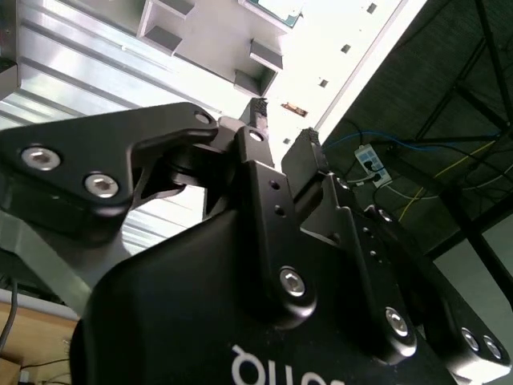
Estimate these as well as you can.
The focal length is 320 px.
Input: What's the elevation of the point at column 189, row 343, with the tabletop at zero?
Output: 30.9 cm
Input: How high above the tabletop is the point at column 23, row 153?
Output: 28.1 cm
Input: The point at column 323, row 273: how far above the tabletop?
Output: 28.2 cm
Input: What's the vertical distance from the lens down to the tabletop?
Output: 33.4 cm
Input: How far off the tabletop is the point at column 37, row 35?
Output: 0.0 cm
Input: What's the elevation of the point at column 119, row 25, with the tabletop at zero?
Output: 0.0 cm
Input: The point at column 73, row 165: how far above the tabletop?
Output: 27.8 cm
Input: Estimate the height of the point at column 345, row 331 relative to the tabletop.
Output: 29.7 cm
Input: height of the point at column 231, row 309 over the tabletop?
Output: 30.0 cm
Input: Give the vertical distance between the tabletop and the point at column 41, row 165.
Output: 28.2 cm
